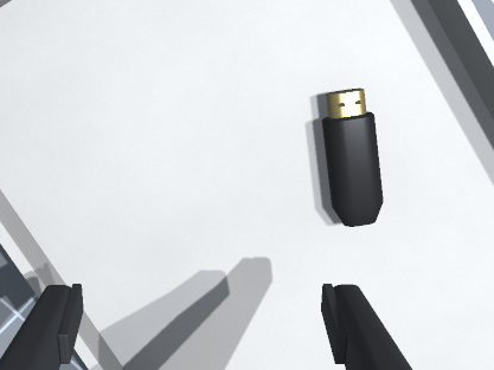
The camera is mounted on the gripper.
Quick one: depth of the spot at column 133, row 0? Answer in m. 0.209
Estimate how far from the lens the plug located at column 352, row 158 is. Answer in m. 0.217
the camera and the tray located at column 214, row 171 less than 0.1 m apart? (yes/no) No.
How far into the scene is the spot at column 387, row 26, counting from the camera? Answer in m. 0.222
What's the range from the camera to the spot at column 121, row 24? Answer in m. 0.210
